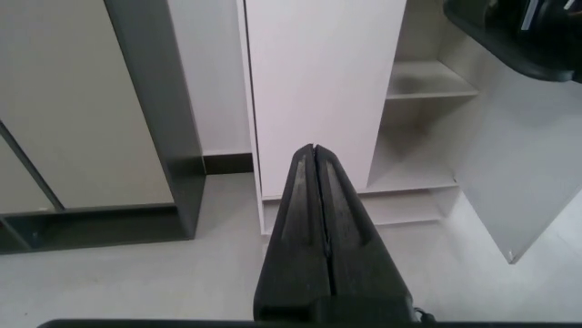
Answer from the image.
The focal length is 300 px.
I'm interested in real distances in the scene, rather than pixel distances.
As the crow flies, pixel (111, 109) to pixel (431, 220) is 768 mm.
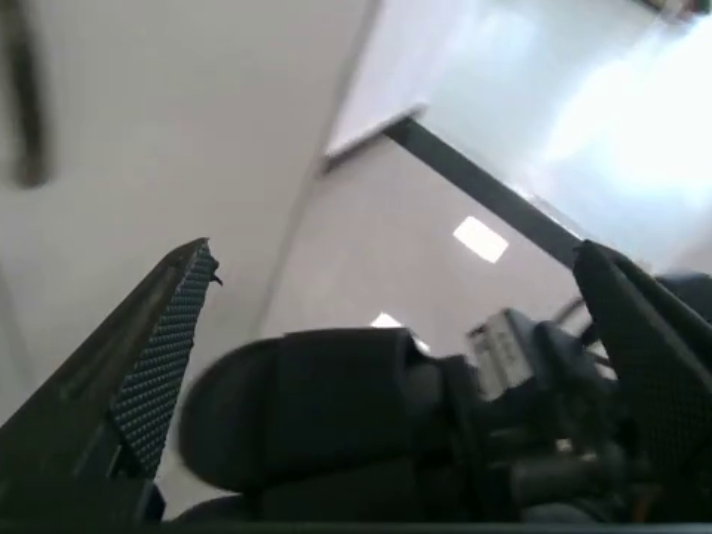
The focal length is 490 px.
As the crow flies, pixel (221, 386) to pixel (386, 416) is 99 mm.
